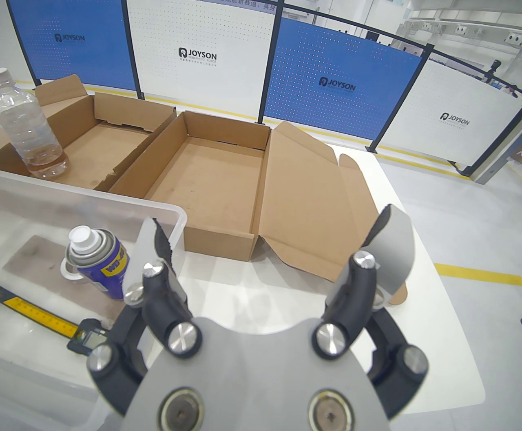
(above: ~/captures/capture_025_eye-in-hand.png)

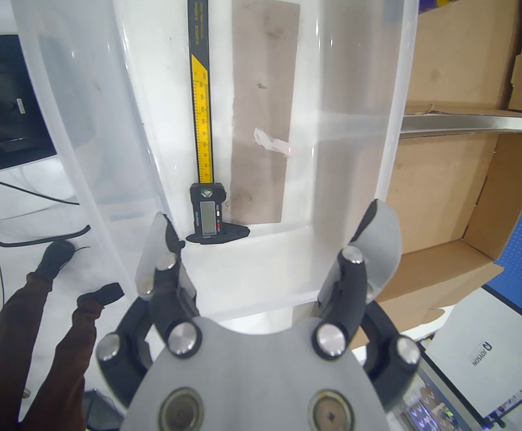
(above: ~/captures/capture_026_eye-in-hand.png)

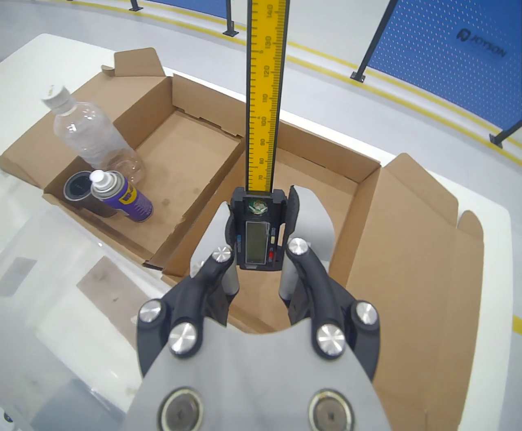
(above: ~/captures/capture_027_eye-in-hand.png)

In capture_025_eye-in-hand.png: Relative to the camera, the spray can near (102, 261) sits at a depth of 0.17 metres.
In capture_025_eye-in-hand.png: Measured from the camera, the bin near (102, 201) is 0.22 metres away.
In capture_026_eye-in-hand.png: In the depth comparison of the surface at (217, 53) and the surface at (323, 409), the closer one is the surface at (323, 409).
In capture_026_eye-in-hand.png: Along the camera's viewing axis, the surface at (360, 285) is 0.07 metres out.
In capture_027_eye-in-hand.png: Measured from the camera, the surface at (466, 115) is 1.68 metres away.
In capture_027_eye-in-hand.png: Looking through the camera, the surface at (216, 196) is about 0.30 metres away.
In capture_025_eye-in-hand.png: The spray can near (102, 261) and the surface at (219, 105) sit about 2.51 metres from each other.
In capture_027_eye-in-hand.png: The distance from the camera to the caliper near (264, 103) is 0.10 metres.
